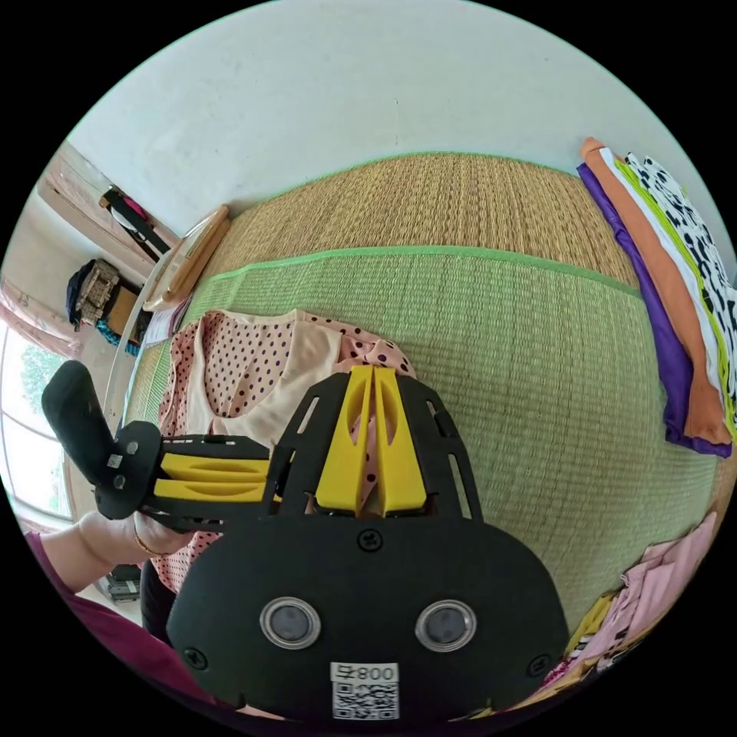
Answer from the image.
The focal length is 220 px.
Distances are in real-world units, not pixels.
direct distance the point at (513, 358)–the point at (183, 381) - 50.9 centimeters
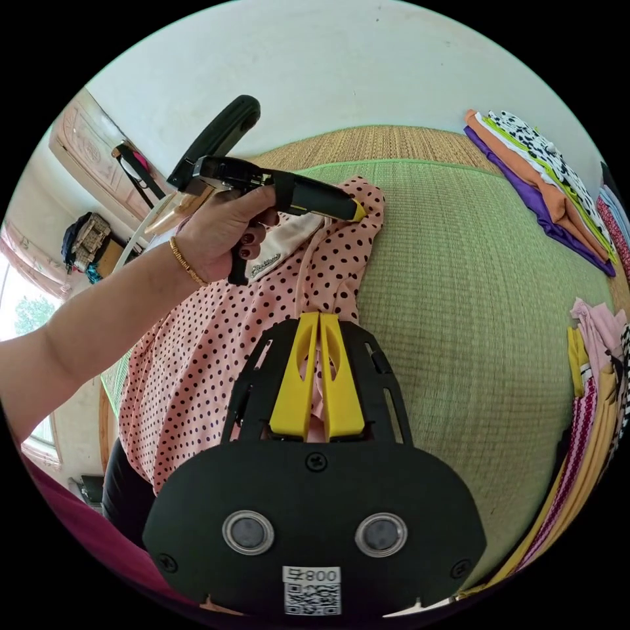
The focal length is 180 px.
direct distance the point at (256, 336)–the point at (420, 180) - 36.2 centimeters
